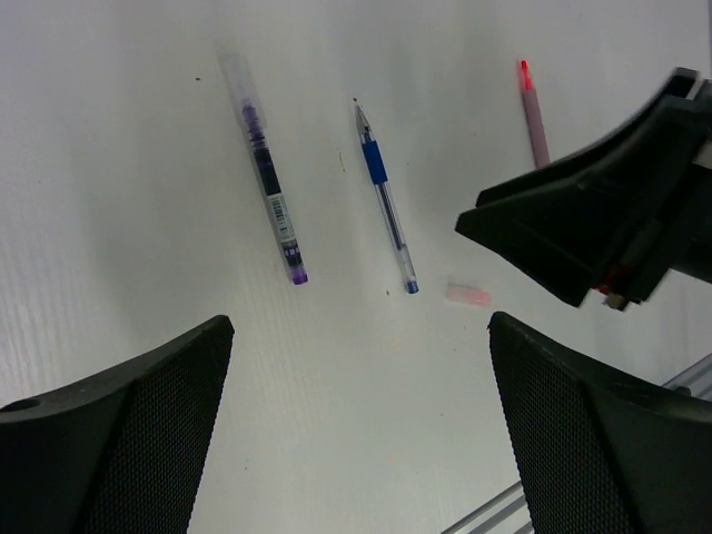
1. If the image is cropped to the columns between its left edge and the pink pen at (540,150)'s center, is the blue pen at (372,155)'s center inside the crop?
(A) yes (B) no
(A) yes
2. Wiping the photo from its right edge toward its left edge, which gets reached sooner, the pink pen at (540,150) or the blue pen at (372,155)?
(A) the pink pen (B) the blue pen
(A) the pink pen
